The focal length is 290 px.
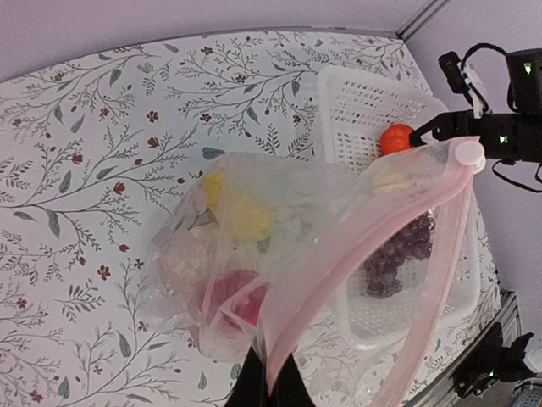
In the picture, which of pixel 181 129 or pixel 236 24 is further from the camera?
pixel 236 24

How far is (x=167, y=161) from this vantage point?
35.4 cm

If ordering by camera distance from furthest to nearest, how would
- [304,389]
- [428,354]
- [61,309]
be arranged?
[428,354] > [61,309] > [304,389]

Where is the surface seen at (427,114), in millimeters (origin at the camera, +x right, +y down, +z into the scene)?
(266, -142, 420)

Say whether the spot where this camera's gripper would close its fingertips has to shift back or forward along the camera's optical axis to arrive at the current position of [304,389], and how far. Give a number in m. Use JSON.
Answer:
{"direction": "back", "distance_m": 0.032}

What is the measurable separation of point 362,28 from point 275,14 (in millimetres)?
247

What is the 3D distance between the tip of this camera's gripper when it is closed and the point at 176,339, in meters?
0.267

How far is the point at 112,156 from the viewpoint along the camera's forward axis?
33.3cm

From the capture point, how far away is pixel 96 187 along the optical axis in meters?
0.318

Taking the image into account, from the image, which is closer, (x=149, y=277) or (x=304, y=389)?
(x=304, y=389)

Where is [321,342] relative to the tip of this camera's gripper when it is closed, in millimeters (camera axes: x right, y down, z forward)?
(70, 136, 254)

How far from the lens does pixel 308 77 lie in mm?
459

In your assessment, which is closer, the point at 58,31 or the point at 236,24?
the point at 58,31

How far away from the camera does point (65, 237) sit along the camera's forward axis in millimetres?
292

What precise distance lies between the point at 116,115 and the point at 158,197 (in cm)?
13.2

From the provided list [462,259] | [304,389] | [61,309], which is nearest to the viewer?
[304,389]

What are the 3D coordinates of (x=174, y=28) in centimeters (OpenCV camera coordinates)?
(-15.4, -27.9, 39.8)

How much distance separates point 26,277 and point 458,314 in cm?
56.6

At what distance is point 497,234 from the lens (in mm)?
553

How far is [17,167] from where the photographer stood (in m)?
0.285

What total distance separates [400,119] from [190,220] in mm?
367

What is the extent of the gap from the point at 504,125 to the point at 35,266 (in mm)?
578

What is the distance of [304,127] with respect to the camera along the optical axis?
1.412 feet

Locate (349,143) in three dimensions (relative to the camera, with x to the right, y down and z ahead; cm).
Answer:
(13.0, -9.0, 44.5)

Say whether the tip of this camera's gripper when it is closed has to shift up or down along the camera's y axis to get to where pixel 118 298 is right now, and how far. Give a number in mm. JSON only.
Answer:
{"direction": "down", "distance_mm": 64}

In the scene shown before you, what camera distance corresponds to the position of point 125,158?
0.338m

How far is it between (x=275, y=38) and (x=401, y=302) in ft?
1.569
